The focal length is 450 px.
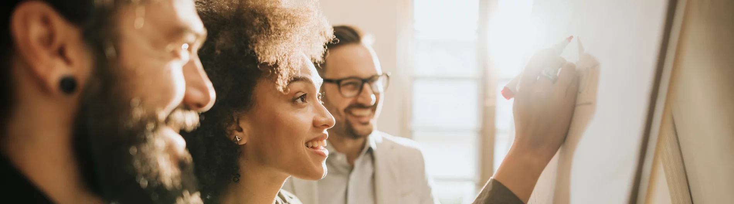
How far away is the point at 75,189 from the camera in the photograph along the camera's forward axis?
298 mm

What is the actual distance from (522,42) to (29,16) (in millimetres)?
719

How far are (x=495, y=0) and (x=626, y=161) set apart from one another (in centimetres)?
75

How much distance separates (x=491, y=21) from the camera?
1.24 metres

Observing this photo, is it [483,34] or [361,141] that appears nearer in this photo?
[361,141]

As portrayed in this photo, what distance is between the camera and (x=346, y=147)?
2.88 ft

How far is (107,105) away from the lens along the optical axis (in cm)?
29

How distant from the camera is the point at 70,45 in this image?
27 centimetres

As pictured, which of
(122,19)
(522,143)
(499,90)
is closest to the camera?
(122,19)

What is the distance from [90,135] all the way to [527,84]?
1.87ft

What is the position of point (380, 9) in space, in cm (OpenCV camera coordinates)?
(3, -21, 100)

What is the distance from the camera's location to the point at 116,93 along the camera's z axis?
11.7 inches

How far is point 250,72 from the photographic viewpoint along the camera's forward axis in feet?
1.74

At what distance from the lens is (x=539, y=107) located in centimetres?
66

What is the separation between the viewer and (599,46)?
0.58 m

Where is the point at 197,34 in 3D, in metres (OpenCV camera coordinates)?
(-0.13, -0.05, 0.35)

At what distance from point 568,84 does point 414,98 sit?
117 centimetres

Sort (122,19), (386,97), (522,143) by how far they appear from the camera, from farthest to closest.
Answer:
(386,97)
(522,143)
(122,19)

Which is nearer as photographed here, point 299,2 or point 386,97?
point 299,2

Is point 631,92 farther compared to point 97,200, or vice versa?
point 631,92

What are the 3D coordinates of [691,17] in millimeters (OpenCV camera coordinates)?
(320, -83, 440)

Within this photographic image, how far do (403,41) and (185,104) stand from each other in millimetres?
879

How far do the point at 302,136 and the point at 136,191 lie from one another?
0.24m
